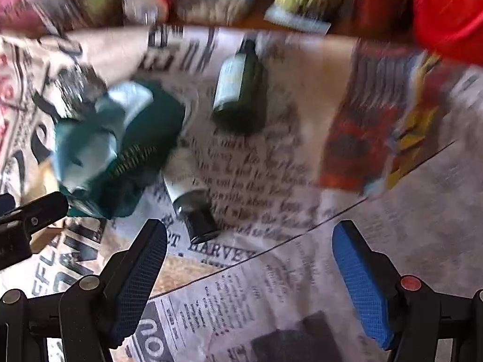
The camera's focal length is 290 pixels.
Q1. If the robot grabbed the green bottle @ 239,92 when it meant to grab the teal wrapper, did it err to the right or left?
A1. right

Q2. A tight bounding box around the green bottle @ 239,92 must grow to also include the teal wrapper. Which side edge has to be pushed outward, the left or right one?
A2. left

